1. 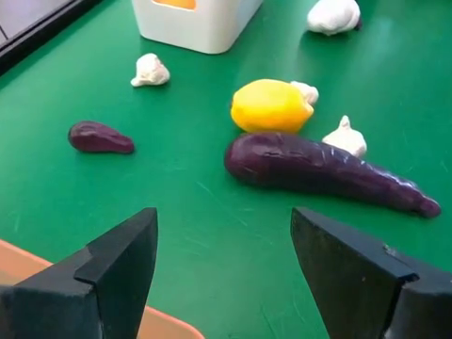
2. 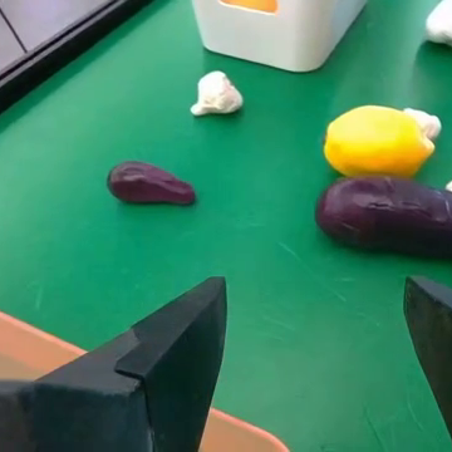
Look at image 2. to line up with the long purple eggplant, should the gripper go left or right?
right
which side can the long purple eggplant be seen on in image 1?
right
